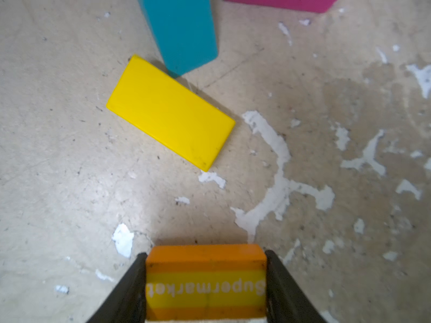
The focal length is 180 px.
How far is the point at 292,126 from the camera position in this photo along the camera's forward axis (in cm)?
10.9

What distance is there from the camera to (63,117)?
0.308 feet

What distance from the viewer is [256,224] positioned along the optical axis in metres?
0.108

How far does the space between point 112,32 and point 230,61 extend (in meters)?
0.066

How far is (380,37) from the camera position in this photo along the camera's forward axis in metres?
0.114

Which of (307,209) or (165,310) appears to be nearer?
(165,310)

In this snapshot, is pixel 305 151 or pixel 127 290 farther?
pixel 305 151

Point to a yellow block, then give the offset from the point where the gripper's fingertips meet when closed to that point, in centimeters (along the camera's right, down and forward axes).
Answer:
[171, 111], offset (-1.3, -7.3, -0.8)

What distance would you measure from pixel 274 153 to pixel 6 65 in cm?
15.3

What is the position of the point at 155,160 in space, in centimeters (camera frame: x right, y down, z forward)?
(-3.4, 0.0, 10.0)

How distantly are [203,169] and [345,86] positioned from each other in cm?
9.5

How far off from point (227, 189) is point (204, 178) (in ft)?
0.048

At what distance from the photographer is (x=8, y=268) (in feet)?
0.303

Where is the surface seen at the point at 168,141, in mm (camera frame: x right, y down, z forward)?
(-23, -9, 87)

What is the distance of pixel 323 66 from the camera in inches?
4.35

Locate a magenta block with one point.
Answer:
[279, 4]

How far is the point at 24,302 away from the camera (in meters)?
0.094

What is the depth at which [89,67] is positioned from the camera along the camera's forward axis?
95 millimetres

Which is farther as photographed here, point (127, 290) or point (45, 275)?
point (45, 275)

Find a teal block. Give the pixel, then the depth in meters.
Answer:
(182, 30), 0.087 meters
